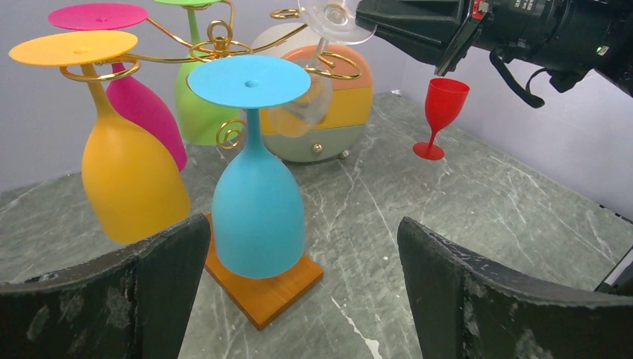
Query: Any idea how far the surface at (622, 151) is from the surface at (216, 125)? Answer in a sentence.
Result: The actual distance between the surface at (622, 151) and the surface at (216, 125) is close to 79 cm.
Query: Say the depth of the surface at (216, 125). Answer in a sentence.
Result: The range from the camera to the surface at (216, 125) is 41 cm.
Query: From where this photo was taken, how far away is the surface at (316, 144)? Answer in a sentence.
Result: In camera coordinates, the surface at (316, 144) has a depth of 65 cm.
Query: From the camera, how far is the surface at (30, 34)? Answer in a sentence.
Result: In camera coordinates, the surface at (30, 34) has a depth of 50 cm.
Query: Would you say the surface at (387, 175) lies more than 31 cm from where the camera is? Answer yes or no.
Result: Yes
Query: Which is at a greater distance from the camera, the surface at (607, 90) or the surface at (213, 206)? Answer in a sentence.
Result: Of the surface at (607, 90) and the surface at (213, 206), the one with the larger depth is the surface at (607, 90).
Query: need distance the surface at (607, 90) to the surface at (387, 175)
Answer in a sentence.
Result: The vector from the surface at (607, 90) to the surface at (387, 175) has a length of 47 cm.
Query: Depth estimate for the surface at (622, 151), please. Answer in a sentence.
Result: From the viewpoint of this photo, the surface at (622, 151) is 65 cm away.
